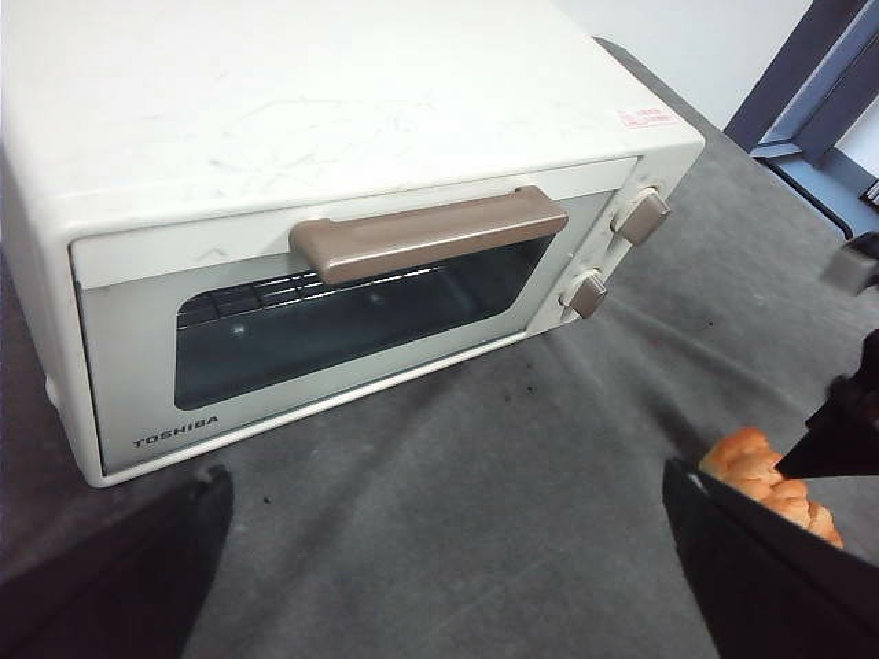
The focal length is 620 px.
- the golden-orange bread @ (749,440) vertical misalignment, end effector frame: Down by 173 mm.
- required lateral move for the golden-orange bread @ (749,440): Right.
